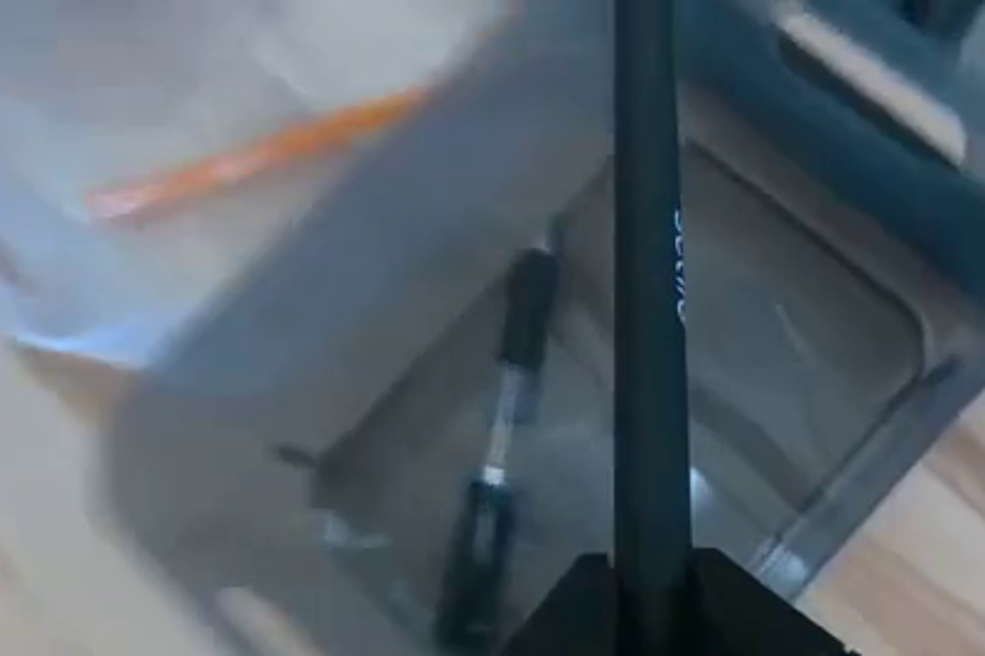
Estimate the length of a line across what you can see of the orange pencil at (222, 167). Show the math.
Actual span ≈ 12.1 cm
Edges: (90, 212), (419, 102)
Apparent span = √((419 - 90)² + (212 - 102)²) = 347 px
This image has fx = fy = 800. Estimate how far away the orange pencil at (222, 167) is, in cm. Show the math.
Distance = focal length × actual span / apparent span = 800 × 12.1 / 347 = 27.9 cm
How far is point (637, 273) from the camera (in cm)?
11.2
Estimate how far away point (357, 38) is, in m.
0.279
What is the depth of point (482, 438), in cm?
24.5
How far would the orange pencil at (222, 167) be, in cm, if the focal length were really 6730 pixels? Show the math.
Distance = focal length × actual span / apparent span = 6730 × 12.1 / 347 = 234.7 cm
